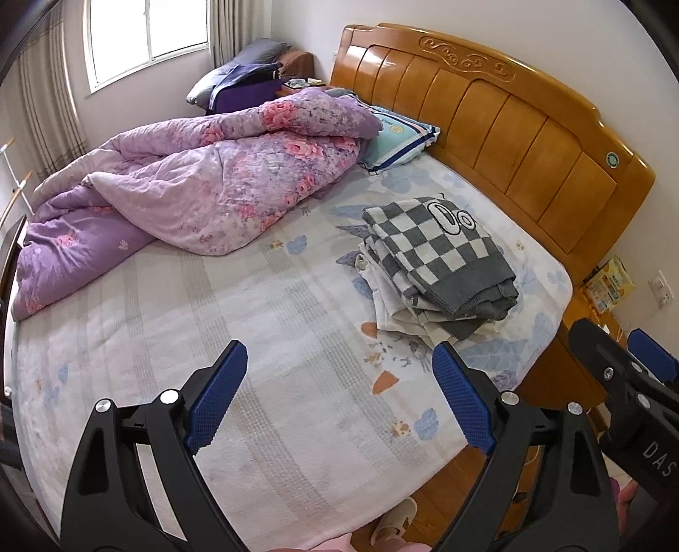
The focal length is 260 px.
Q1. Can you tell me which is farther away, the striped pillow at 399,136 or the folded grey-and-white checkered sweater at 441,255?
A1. My answer is the striped pillow.

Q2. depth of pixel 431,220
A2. Roughly 583 millimetres.

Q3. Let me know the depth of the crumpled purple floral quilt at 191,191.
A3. Around 646 millimetres.

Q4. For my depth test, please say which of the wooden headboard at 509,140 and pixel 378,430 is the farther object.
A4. The wooden headboard at 509,140 is the more distant one.

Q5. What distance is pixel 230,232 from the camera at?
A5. Pixel 230,232 sits about 658 millimetres away.

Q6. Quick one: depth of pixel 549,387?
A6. 744 millimetres from the camera.

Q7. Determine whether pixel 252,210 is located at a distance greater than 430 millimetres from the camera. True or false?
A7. True

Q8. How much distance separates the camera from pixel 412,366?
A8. Pixel 412,366 sits about 537 millimetres away.

